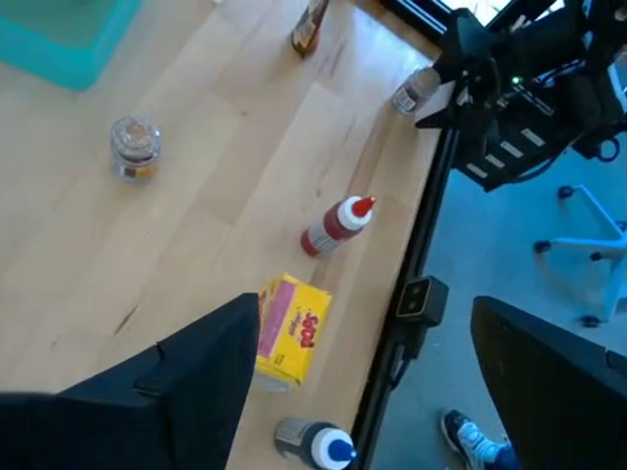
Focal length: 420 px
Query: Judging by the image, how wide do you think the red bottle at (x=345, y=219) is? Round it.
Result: Approx. 3 centimetres.
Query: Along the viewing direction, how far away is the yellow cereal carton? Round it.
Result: Approx. 29 centimetres.
